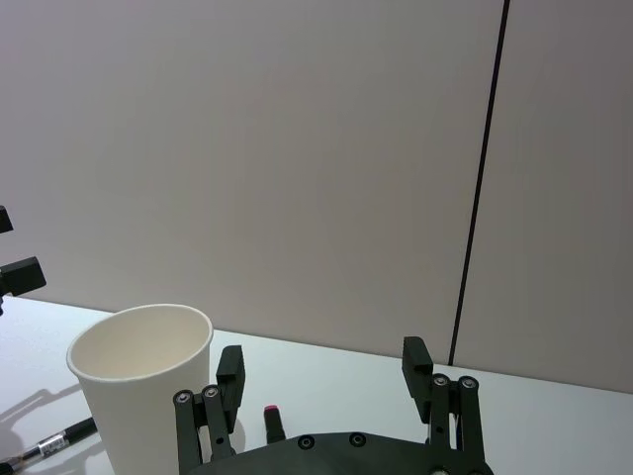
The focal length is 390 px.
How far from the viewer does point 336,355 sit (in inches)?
16.86

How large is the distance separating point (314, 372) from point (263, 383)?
0.053m

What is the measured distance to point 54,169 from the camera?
458 mm

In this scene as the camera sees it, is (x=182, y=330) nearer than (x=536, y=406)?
Yes

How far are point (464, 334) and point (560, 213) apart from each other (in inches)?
5.84

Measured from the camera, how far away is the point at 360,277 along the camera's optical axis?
40.5 centimetres

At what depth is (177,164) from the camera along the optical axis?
415 millimetres

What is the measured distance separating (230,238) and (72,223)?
8.51 inches

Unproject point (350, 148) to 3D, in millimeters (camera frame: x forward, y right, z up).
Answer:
(360, 34, 82)

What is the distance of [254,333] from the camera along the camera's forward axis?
0.468m

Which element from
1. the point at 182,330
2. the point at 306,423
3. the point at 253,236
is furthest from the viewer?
the point at 253,236

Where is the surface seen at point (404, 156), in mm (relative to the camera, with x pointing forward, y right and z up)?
(350, 81, 73)

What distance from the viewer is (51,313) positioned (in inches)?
19.80

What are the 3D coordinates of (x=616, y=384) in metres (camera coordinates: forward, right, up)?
(0.372, 0.292, -0.141)

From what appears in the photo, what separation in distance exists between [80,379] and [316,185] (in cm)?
24.9

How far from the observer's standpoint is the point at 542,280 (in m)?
0.355

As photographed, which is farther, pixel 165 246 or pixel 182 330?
pixel 165 246

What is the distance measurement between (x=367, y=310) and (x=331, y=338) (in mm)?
58

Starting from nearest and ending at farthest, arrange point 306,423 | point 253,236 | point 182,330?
point 182,330 → point 306,423 → point 253,236

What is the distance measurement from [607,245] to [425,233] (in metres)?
0.151

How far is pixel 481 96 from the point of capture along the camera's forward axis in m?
0.315

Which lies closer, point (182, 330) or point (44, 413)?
point (182, 330)

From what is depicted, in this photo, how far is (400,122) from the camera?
0.340 m
